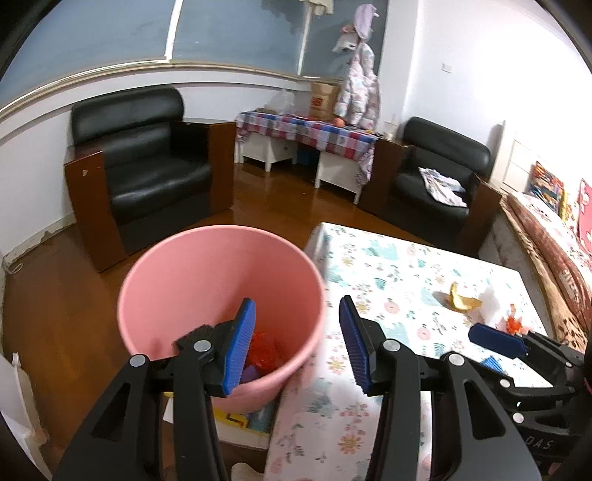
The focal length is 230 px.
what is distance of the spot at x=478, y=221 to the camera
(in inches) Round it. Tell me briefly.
About 42in from the camera.
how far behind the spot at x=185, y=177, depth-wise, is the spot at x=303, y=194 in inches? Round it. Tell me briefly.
Just about 29in.
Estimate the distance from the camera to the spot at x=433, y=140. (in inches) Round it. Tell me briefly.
Close to 58in.
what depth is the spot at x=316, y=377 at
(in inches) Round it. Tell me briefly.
7in or so.
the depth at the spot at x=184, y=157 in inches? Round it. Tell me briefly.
Close to 43in.
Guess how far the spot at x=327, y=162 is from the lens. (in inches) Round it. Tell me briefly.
Roughly 65in from the viewpoint.
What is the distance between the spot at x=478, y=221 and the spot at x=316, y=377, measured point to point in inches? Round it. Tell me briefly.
57in
